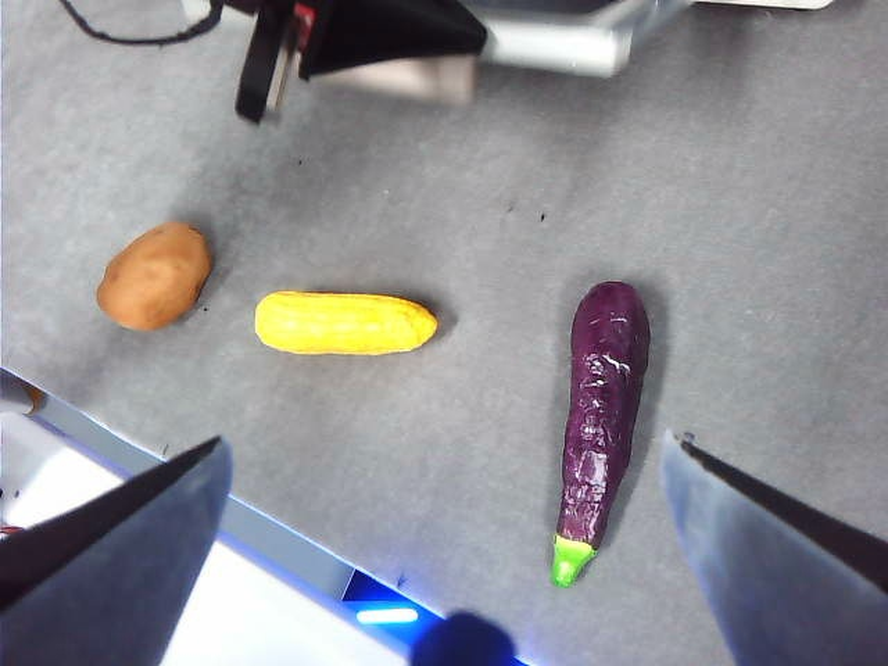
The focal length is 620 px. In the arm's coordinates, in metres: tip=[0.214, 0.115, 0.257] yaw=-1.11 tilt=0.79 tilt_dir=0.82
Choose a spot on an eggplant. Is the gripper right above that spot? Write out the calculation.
Eggplant: pixel (604, 418)
Going straight down, the gripper lands at: (590, 522)
Gap right in the image ≈ 0.012 m
Gap up in the image ≈ 0.051 m
Image right, in the arm's axes = (cos(yaw), sin(yaw)) = (cos(-1.11), sin(-1.11)) = (0.445, -0.896)
Image up, in the arm's axes = (-sin(yaw), cos(yaw)) = (0.896, 0.445)
Move = gap right × image right + gap up × image up = 0.012 × (0.445, -0.896) + 0.051 × (0.896, 0.445) = (0.051, 0.012) m
New position = tip + move = (0.214, 0.115) + (0.051, 0.012) = (0.265, 0.127) m
Distance to move = √(0.051² + 0.012²) = 0.052 m
Lined up (within 0.02 m)? 0.052 ≥ 0.02, so no
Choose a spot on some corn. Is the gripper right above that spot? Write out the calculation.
Corn: pixel (344, 323)
Going straight down, the gripper lands at: (590, 522)
Gap right in the image ≈ -0.146 m
Gap up in the image ≈ 0.123 m
Image right, in the arm's axes = (cos(yaw), sin(yaw)) = (cos(-1.11), sin(-1.11)) = (0.445, -0.896)
Image up, in the arm's axes = (-sin(yaw), cos(yaw)) = (0.896, 0.445)
Move = gap right × image right + gap up × image up = -0.146 × (0.445, -0.896) + 0.123 × (0.896, 0.445) = (0.045, 0.186) m
New position = tip + move = (0.214, 0.115) + (0.045, 0.186) = (0.259, 0.301) m
Distance to move = √(0.045² + 0.186²) = 0.191 m
Lined up (within 0.02 m)? 0.191 ≥ 0.02, so no
